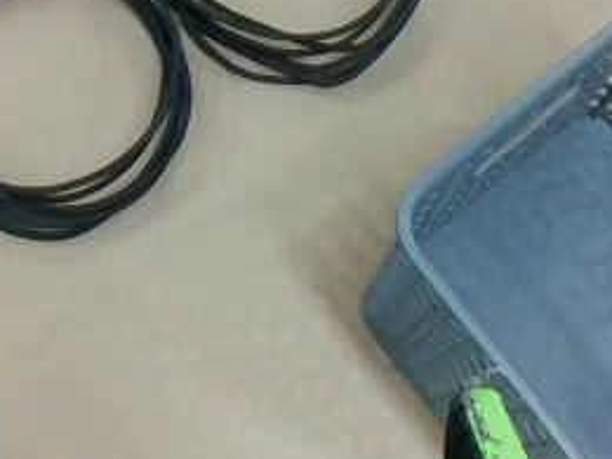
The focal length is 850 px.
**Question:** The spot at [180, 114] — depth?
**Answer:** 45.0 cm, roughly.

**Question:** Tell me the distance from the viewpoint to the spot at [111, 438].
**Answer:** The spot at [111, 438] sits about 40.3 cm away.

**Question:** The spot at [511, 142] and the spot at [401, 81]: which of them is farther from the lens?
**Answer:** The spot at [401, 81] sits farther back.

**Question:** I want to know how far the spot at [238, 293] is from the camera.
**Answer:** About 43.7 cm from the camera.

